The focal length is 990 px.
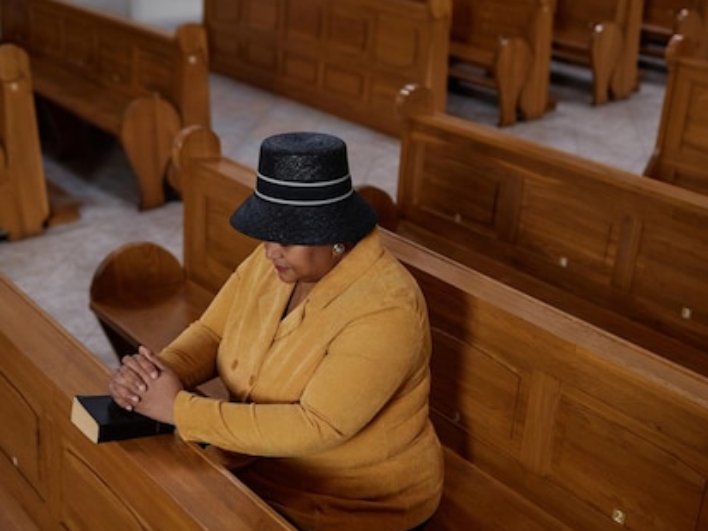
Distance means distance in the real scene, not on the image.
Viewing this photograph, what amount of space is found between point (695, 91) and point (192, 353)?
122 inches

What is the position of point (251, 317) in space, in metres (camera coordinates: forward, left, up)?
(2.19, 0.23, -0.12)

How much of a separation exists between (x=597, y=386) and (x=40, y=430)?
1.27 metres

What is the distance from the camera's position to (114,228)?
546 centimetres

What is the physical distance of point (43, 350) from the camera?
220 centimetres

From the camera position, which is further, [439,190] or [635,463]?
[439,190]

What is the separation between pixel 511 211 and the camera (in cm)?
374

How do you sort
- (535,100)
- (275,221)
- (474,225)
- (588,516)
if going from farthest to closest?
(535,100) > (474,225) > (588,516) > (275,221)

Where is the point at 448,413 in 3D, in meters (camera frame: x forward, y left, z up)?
(2.73, -0.26, -0.41)

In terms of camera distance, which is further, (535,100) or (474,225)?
(535,100)

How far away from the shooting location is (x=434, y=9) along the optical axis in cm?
637

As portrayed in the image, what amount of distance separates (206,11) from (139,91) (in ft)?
9.08

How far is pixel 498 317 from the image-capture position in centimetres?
246

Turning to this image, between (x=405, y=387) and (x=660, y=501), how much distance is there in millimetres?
650

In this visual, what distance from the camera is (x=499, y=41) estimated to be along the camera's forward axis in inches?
272

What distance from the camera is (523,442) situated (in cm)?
251

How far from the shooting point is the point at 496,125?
23.6 feet

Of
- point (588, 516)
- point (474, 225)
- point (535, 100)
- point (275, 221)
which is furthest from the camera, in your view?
point (535, 100)

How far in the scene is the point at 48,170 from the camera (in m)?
6.50

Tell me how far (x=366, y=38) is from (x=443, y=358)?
4615mm

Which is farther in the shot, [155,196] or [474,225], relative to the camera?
[155,196]

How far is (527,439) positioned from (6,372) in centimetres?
128

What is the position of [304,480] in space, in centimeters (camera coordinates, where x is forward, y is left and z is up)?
(215, 11, -47)
